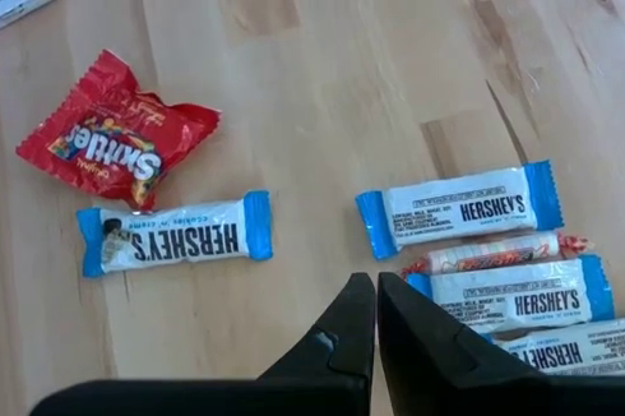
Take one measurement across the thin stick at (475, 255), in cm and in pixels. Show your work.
Real size ~ 8.5 cm
Edge pixels: (410, 266), (585, 239)
Size in the image = sqrt((585 - 410)**2 + (266 - 239)**2) = 177 px
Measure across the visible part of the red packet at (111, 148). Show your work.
Real size ~ 5.9 cm
Edge pixels: (87, 192), (142, 92)
Size in the image = sqrt((142 - 87)**2 + (192 - 92)**2) = 114 px
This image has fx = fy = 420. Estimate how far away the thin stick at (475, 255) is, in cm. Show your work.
Depth = focal length * real size / size in the image = 420 * 8.5 / 177 = 20.2 cm
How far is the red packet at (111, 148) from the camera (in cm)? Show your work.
Depth = focal length * real size / size in the image = 420 * 5.9 / 114 = 21.7 cm
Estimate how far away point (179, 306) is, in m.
0.201
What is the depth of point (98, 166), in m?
0.208
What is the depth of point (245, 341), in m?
0.196
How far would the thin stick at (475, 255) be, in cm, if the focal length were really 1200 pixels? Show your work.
Depth = focal length * real size / size in the image = 1200 * 8.5 / 177 = 57.6 cm
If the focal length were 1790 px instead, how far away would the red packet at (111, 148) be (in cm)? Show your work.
Depth = focal length * real size / size in the image = 1790 * 5.9 / 114 = 92.6 cm
